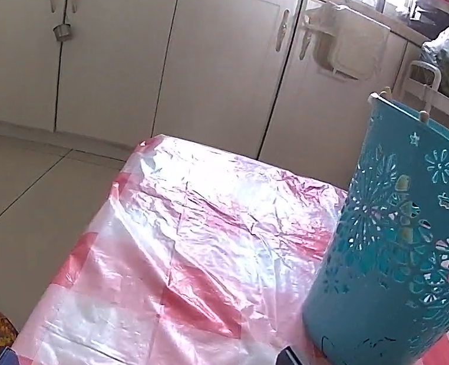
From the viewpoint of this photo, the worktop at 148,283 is two hundred twenty-four millimetres away.
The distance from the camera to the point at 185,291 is two hundred twenty-nine millimetres.
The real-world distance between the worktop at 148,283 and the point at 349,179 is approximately one thousand one hundred twenty-eight millimetres.
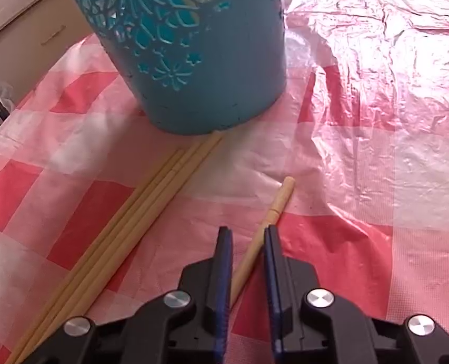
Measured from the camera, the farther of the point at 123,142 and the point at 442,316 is the point at 123,142.
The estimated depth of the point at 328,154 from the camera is one hundred fifty-one millimetres.
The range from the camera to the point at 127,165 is one hundred eighty-four millimetres.
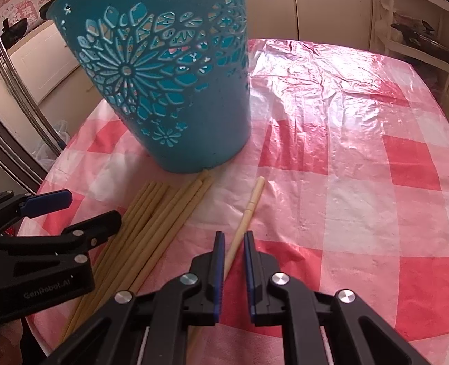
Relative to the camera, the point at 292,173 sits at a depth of one hundred forty-nine millimetres.
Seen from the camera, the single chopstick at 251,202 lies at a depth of one hundred forty-three millimetres.
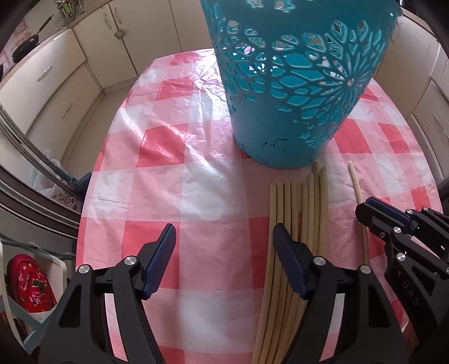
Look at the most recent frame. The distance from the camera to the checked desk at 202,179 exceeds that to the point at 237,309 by fifty-one millimetres.
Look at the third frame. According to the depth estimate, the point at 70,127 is nine hundred thirty-seven millimetres from the camera.
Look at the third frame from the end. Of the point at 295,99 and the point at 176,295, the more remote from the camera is the point at 295,99.
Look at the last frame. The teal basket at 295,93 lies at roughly seventy-three millimetres from the camera.
